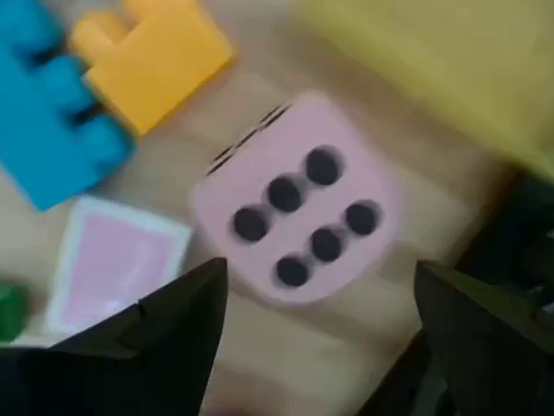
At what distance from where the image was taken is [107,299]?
0.752 feet

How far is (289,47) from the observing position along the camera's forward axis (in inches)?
8.37

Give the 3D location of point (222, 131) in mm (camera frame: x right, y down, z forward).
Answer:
(-32, -45, 224)

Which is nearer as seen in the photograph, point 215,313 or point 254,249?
point 215,313

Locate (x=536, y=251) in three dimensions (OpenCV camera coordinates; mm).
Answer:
(155, 26, 219)

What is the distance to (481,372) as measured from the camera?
7.5 cm

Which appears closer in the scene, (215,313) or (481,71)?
(215,313)

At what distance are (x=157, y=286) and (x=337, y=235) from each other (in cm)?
12.5

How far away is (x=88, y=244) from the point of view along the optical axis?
0.219 metres

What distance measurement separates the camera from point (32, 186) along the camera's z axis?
193mm

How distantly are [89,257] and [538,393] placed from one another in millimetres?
222

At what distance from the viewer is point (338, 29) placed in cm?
21.1

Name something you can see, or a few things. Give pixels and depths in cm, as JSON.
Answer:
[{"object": "pink die", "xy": [293, 214], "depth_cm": 16.0}, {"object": "card", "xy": [115, 272], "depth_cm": 22.5}, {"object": "orange brick", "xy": [155, 52], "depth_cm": 18.1}, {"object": "blue brick", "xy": [17, 104], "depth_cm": 18.2}]

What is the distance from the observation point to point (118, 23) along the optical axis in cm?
18.5

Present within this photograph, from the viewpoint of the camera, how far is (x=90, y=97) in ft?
0.633

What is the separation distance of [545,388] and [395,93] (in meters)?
0.195

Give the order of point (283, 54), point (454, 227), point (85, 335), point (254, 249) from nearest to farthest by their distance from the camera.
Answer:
point (85, 335) → point (254, 249) → point (283, 54) → point (454, 227)

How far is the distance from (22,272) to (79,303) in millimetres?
46
